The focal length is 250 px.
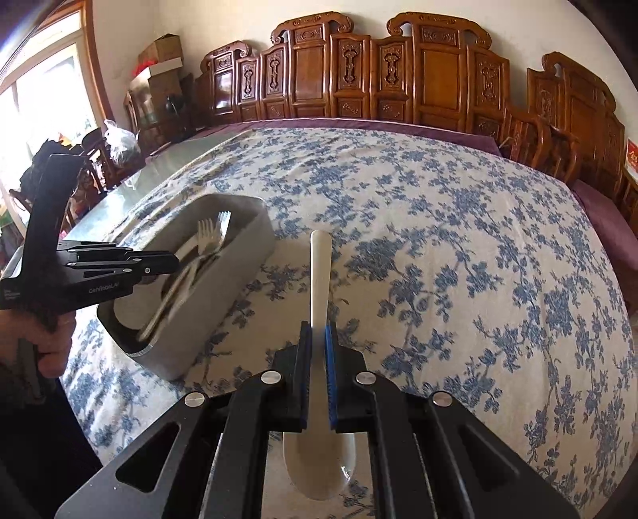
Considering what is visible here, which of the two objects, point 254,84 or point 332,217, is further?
point 254,84

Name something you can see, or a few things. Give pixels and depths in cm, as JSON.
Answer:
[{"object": "white ceramic spoon", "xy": [319, 272], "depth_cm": 15.1}, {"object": "floral tablecloth", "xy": [459, 248], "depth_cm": 25.0}, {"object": "bin", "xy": [223, 296], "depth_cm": 21.6}]

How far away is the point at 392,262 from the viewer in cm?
24.8

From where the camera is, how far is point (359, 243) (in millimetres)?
272

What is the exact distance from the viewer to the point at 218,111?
4.768ft

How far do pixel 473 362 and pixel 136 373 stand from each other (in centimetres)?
31.6

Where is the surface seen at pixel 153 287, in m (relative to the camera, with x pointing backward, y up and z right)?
(-0.243, -0.021, -0.194)

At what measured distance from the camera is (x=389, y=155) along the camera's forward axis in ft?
1.436

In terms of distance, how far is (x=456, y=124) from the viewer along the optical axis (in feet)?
2.889

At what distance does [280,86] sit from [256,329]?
1.516 m

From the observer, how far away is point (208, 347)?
20.2cm

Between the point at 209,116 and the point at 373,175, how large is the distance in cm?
179.2

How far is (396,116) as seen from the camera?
3.299ft

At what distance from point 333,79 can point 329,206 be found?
116.8 centimetres

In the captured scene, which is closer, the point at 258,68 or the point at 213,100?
the point at 258,68

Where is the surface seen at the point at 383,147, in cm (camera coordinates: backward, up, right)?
(-46.8, 26.0, 14.1)

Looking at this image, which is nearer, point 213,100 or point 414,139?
point 414,139

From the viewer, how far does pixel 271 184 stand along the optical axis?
389 mm
